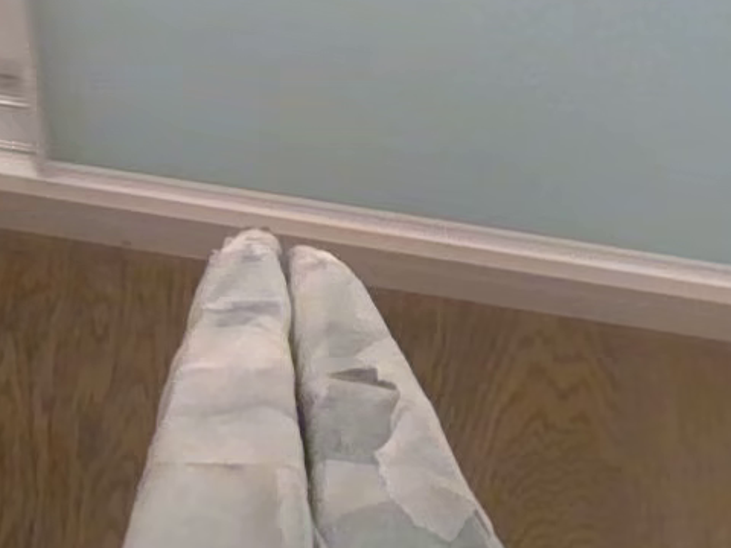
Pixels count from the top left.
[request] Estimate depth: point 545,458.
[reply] 74.5 cm
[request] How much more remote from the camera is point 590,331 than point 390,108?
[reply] 18.9 cm
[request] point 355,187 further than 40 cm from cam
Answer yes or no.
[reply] yes
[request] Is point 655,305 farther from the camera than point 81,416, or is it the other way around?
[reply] point 655,305
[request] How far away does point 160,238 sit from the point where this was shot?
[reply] 73.4 cm
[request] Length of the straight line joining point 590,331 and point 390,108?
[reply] 28.5 cm
